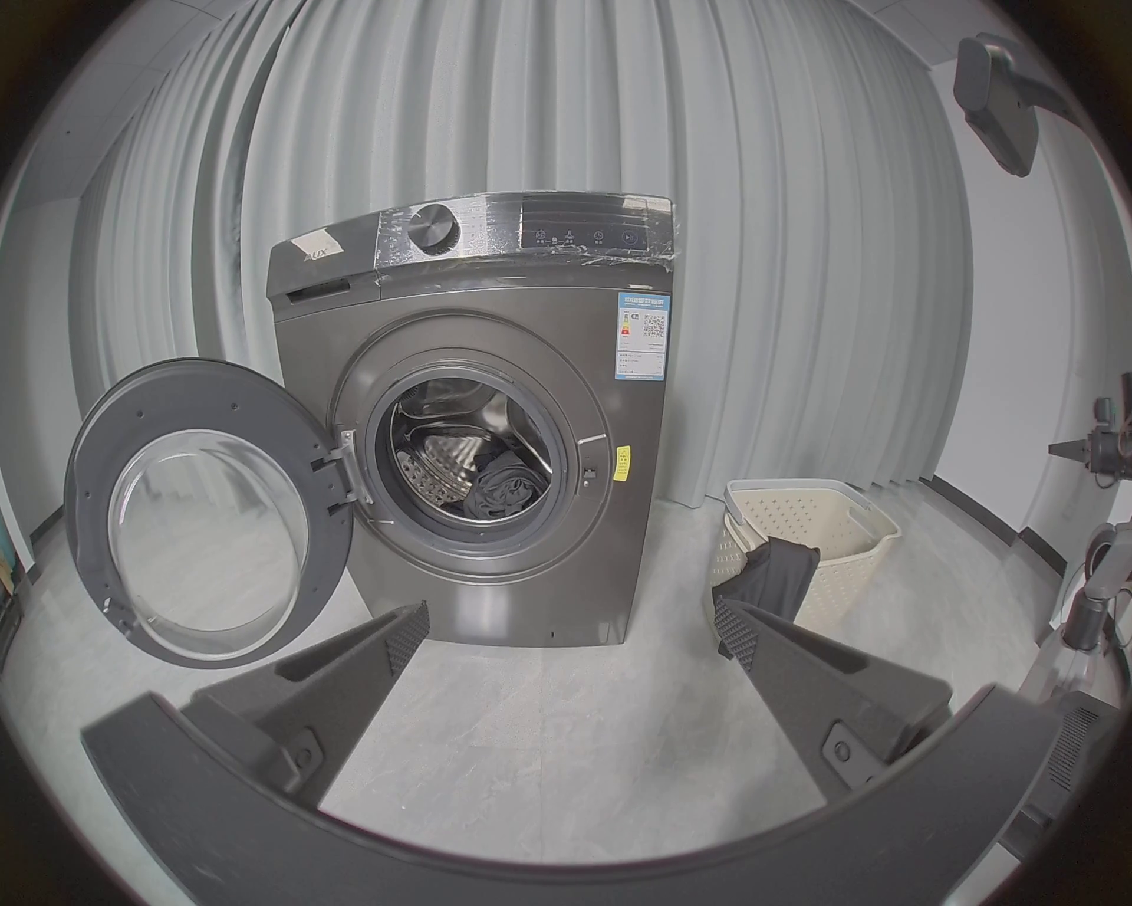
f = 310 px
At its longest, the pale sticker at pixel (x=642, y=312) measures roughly 110 mm.
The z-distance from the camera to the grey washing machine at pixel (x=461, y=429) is 744 mm.
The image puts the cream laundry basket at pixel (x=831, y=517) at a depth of 642 mm.
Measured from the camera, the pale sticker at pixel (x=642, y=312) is 356 mm away.
